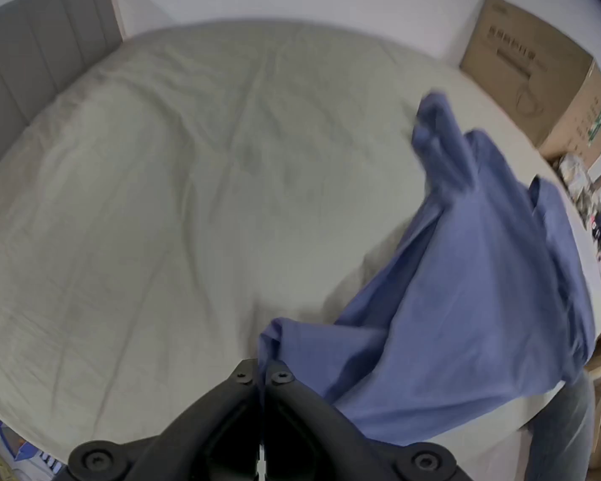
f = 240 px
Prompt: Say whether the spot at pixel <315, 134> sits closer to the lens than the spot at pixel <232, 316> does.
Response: no

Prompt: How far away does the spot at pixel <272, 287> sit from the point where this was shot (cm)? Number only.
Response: 17.1

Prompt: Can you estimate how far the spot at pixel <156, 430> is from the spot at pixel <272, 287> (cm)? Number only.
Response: 13.4

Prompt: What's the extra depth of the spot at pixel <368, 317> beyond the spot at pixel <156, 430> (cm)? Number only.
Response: 6.7

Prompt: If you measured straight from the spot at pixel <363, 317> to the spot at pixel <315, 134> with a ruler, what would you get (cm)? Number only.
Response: 20.6

